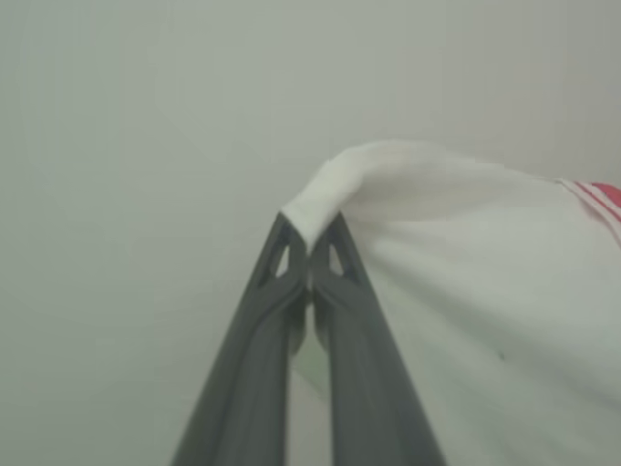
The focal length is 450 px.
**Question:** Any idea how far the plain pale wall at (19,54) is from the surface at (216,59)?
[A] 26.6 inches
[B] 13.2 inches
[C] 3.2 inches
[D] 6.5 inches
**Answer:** D

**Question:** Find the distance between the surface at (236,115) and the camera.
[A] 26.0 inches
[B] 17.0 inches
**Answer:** B

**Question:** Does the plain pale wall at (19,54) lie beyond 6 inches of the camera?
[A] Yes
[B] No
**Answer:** A

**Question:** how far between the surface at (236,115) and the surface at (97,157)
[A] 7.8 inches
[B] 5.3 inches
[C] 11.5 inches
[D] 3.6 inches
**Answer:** B

